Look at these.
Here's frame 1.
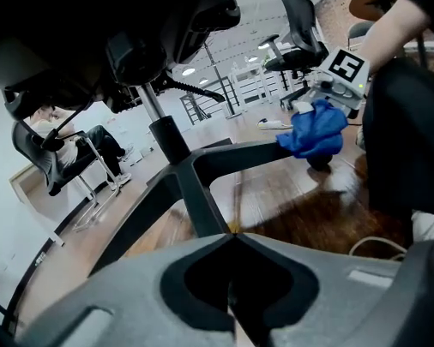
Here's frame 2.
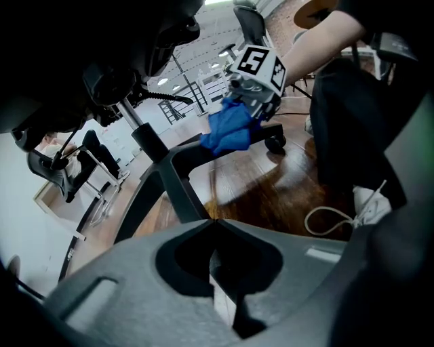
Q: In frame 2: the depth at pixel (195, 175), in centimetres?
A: roughly 42.7 centimeters
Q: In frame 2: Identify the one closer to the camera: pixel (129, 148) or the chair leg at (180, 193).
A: the chair leg at (180, 193)
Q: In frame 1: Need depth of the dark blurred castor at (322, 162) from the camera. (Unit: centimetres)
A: roughly 26.9 centimeters
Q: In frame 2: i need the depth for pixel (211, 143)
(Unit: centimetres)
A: roughly 21.3 centimeters
